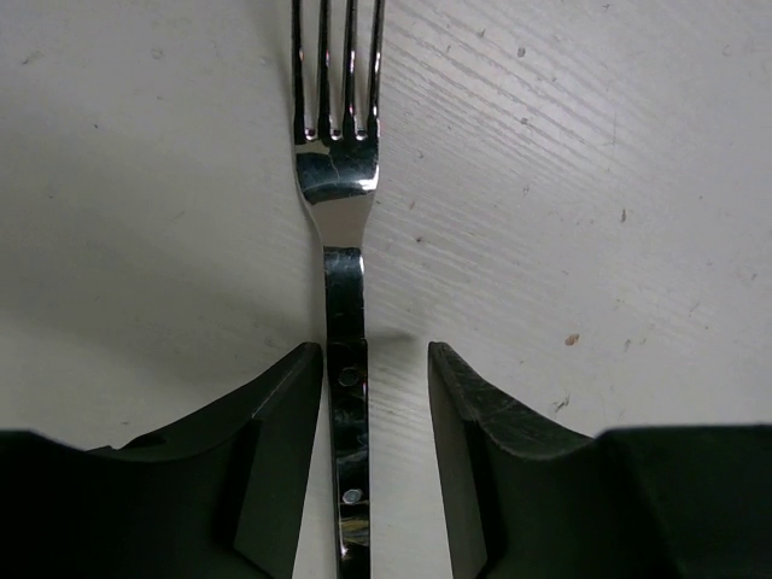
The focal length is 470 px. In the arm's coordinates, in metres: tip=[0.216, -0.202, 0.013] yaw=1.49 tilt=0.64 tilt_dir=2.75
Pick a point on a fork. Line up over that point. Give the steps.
Fork: at (335, 159)
Spot straight below the gripper: (370, 347)
Error right in the image: about -0.009 m
Error up in the image: about 0.057 m
Image right, in the arm's axes = (cos(yaw), sin(yaw)) = (cos(1.49), sin(1.49)) = (0.081, 0.997)
Image up, in the arm's axes = (-sin(yaw), cos(yaw)) = (-0.997, 0.081)
Move = error right * image right + error up * image up = -0.009 * (0.081, 0.997) + 0.057 * (-0.997, 0.081) = (-0.058, -0.004) m
Goal = tip + move = (0.216, -0.202) + (-0.058, -0.004) = (0.158, -0.206) m
Length of the move = sqrt((-0.058)^2 + (-0.004)^2) = 0.058 m
Lined up to begin with (within 0.02 m)? 0.058 >= 0.02, so no
